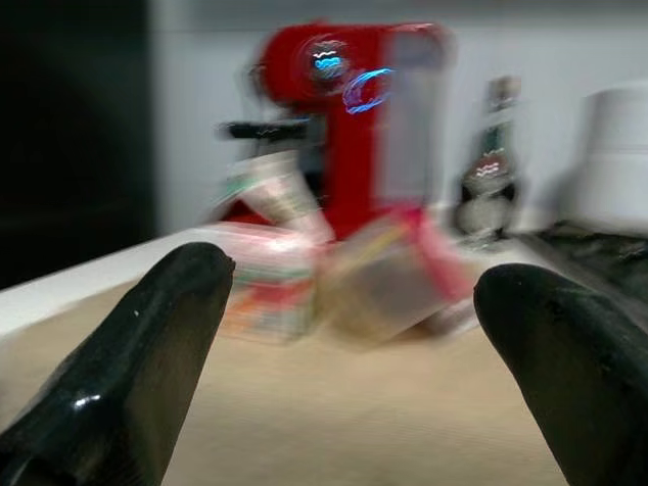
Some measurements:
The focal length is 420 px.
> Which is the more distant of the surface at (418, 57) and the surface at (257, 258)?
the surface at (418, 57)
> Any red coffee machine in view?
yes
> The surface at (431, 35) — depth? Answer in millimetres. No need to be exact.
about 500 millimeters
